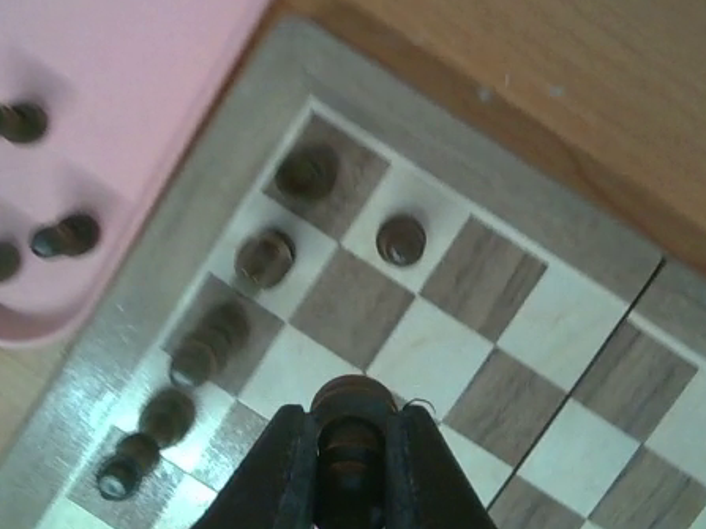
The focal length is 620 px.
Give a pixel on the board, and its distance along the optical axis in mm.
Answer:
[180,218], 198 mm

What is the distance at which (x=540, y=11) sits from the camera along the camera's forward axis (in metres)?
0.209

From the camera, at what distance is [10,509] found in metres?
0.213

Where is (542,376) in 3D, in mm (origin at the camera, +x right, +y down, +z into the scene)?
(61, 36, 201)

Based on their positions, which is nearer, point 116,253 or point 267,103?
point 267,103

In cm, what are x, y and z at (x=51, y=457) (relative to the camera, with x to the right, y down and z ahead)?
(-10.1, 6.4, 21.0)

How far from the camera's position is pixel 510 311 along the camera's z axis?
0.652 ft

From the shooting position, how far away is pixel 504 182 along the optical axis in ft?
0.633

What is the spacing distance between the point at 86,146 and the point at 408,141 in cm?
11.5

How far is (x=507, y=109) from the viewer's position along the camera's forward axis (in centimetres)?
21.4

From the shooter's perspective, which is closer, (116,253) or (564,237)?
(564,237)

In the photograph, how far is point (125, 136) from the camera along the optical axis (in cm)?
21.5

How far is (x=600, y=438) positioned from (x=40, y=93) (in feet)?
0.736

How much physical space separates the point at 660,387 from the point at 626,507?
0.042 m

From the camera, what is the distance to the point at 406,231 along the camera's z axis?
172mm

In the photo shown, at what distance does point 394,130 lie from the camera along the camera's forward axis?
0.192 metres

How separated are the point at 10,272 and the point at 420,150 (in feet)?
0.495
